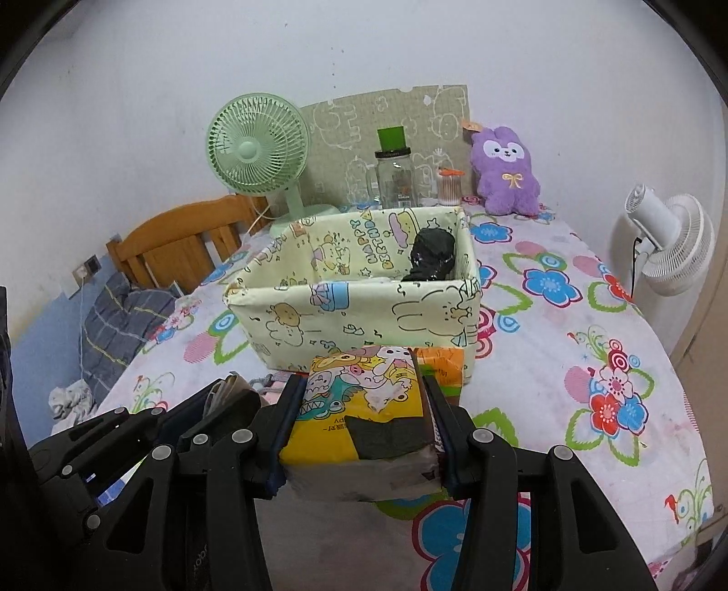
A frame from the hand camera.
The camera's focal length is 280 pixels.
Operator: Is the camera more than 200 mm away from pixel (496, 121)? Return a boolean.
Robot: true
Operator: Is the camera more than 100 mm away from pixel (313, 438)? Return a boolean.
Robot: false
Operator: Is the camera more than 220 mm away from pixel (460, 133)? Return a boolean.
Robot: true
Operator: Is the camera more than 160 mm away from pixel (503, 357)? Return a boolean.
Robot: true
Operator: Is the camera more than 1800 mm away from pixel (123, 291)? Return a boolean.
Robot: false
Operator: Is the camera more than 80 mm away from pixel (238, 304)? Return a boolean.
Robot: true
